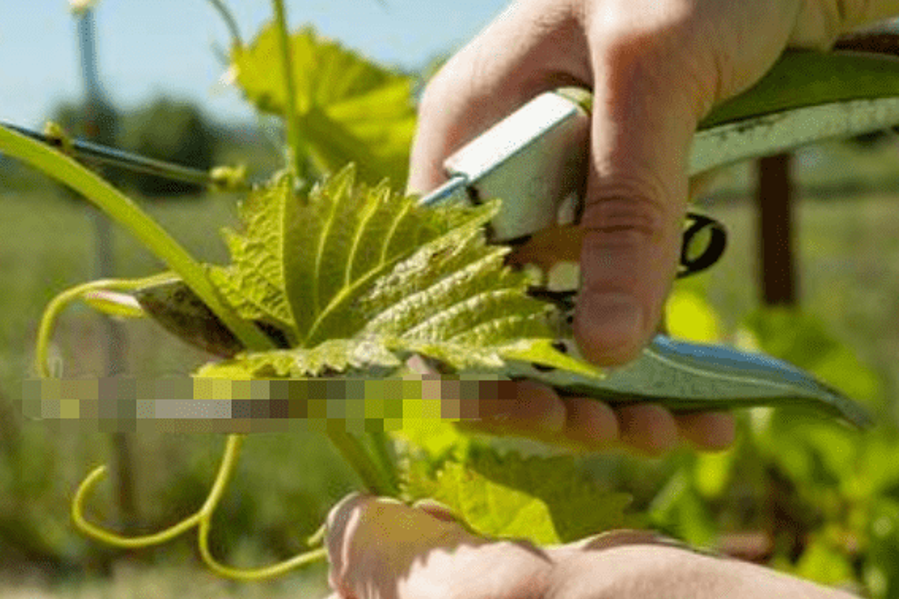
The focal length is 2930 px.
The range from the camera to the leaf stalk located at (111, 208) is 69.3 centimetres.
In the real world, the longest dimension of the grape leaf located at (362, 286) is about 10.3 centimetres.
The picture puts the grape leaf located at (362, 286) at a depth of 72.5 centimetres.
